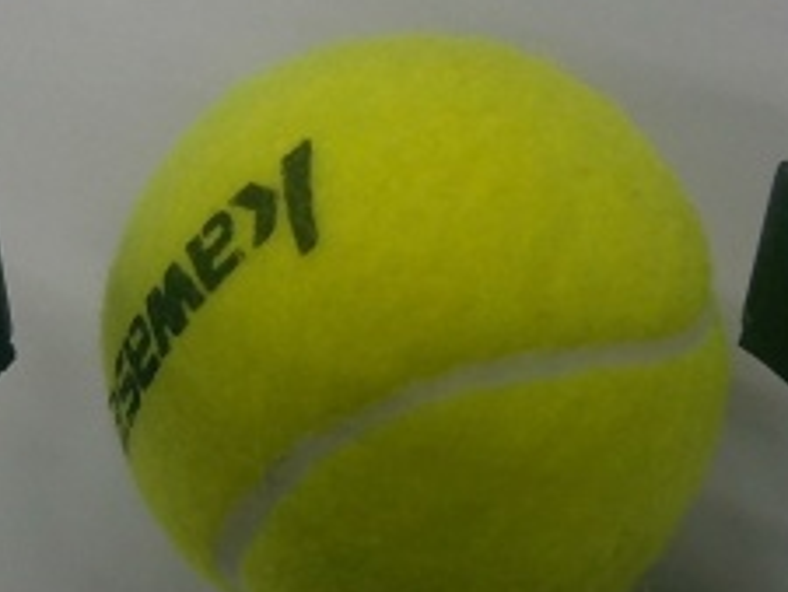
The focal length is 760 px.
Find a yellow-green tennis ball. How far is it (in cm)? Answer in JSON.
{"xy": [418, 355], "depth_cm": 5.6}
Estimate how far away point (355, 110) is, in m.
0.065
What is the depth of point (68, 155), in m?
0.138
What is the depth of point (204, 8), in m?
0.143
